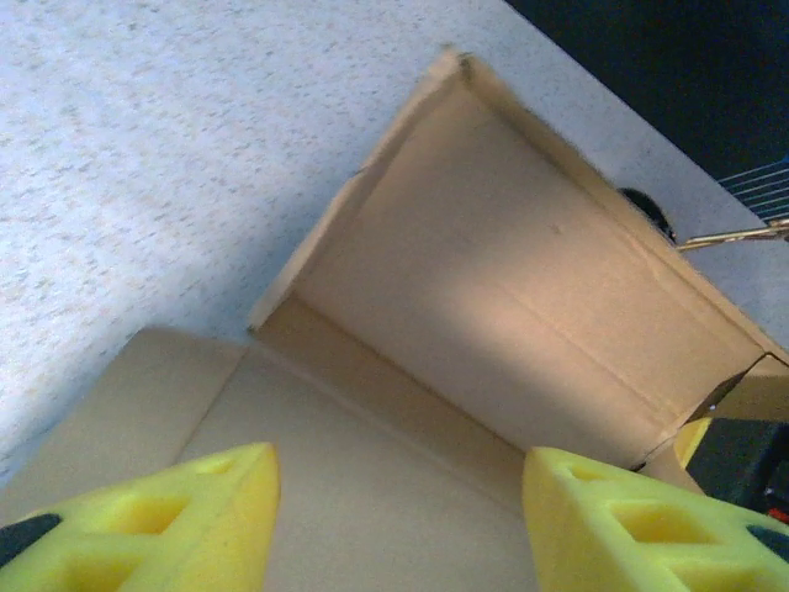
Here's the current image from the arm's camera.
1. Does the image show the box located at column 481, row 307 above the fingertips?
Yes
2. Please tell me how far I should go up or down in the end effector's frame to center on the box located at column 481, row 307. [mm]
59 mm down
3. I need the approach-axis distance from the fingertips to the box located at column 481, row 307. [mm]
176 mm
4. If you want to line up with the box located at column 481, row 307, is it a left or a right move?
Right
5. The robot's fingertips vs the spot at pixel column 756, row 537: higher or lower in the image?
Higher
